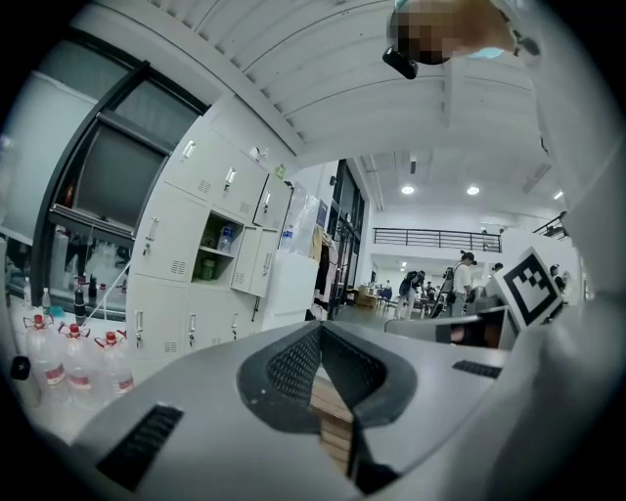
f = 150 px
Input: Estimate the distance from the camera to the point at (277, 266).
(A) 38.9 cm (B) 113.1 cm (C) 55.5 cm (D) 79.2 cm
Output: (B)
Input: When you look at this picture and think about how far things are from the camera, which would you say is nearer, the point at (258, 293) or the point at (179, 260)?
(A) the point at (179, 260) (B) the point at (258, 293)
Output: (A)
Input: Where along the depth axis is the point at (406, 202), counting from the camera?
(A) 395.4 cm (B) 613.7 cm
Output: (B)
Input: Is the point at (205, 157) nearer to the point the photo was taken from than the point at (325, 270)?
(A) No (B) Yes
Output: (B)
Input: What's the z-distance of the point at (185, 321) from the camera?
(A) 89.4 cm (B) 40.0 cm (C) 59.8 cm
Output: (C)
